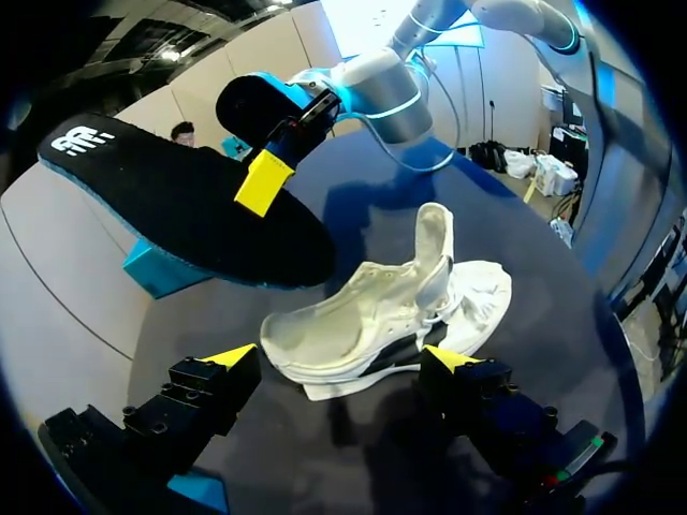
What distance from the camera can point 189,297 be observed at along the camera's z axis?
43.0 cm

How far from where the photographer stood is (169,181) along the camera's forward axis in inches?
3.44

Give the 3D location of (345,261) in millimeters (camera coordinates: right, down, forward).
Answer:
(6, -3, 381)

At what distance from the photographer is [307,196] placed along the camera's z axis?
567 millimetres

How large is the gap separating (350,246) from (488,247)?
0.24 meters

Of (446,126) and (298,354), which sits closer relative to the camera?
(298,354)

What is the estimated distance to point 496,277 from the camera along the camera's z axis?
0.693 feet

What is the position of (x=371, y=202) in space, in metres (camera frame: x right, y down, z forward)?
(0.066, -0.131, 0.477)

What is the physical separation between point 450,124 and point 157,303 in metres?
2.52

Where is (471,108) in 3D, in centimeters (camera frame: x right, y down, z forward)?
(129.1, -152.7, 158.4)

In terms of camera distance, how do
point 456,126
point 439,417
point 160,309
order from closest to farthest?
point 439,417 < point 160,309 < point 456,126

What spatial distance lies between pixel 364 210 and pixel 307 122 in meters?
0.31

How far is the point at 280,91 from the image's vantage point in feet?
0.51

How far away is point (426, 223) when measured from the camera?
0.17m

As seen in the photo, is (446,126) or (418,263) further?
(446,126)

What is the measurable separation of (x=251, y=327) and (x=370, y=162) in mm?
544

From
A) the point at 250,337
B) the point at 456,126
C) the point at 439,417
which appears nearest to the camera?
the point at 439,417

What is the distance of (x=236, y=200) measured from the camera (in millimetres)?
119

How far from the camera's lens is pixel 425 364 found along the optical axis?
0.10 m

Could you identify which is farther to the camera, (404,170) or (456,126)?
(456,126)

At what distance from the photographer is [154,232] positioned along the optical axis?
0.07m

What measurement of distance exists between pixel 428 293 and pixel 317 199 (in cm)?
45.7

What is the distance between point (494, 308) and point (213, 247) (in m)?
0.25
